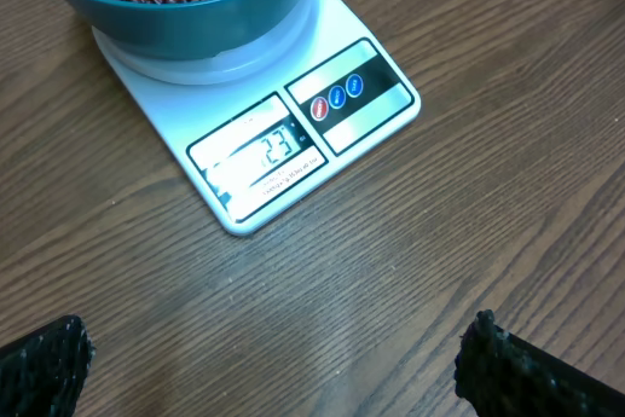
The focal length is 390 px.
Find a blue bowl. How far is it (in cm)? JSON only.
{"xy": [181, 30], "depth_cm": 18.3}
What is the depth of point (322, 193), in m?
0.250
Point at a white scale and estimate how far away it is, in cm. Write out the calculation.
Location: (268, 114)
Edges: (163, 139), (348, 9)
Apparent size = sqrt((348 - 163)^2 + (139 - 9)^2) = 226 px
Actual size: about 15.1 cm
Distance = focal length * actual size / apparent size = 390 * 15.1 / 226 = 26.1 cm
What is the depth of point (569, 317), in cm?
23.4
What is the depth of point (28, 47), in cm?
27.3
